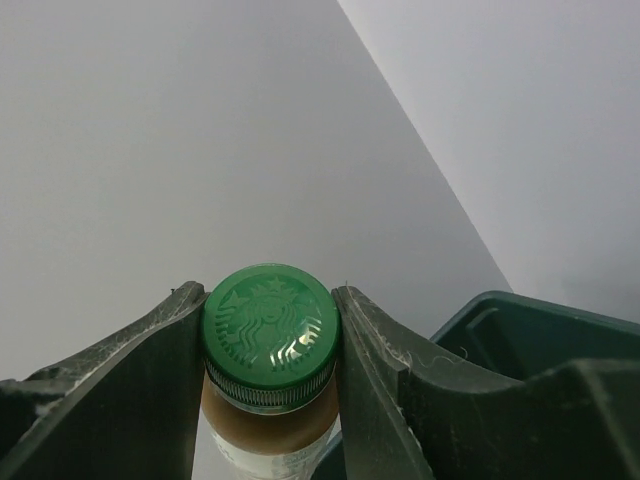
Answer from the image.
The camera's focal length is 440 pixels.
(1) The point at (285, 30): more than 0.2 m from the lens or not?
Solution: yes
